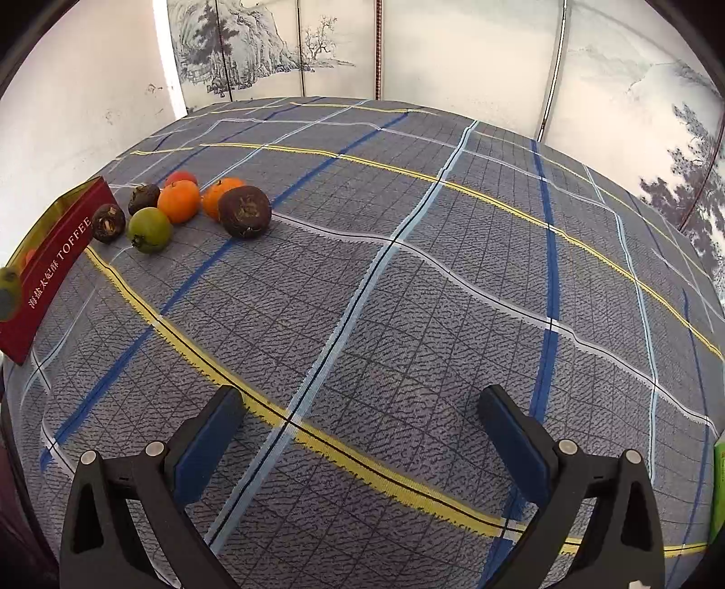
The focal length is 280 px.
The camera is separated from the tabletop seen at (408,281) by 15 centimeters.
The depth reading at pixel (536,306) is 14 centimeters.
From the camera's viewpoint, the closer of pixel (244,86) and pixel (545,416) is pixel (545,416).
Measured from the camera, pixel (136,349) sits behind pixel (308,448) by 2 centimeters.
